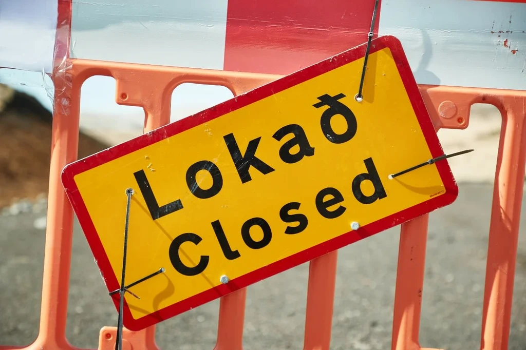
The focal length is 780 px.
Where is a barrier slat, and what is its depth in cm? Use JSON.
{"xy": [320, 302], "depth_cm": 132.0}
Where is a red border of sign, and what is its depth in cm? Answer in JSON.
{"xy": [222, 111], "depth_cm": 127.8}
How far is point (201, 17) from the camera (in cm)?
132.4
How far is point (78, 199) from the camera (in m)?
1.291
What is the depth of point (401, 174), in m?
1.286
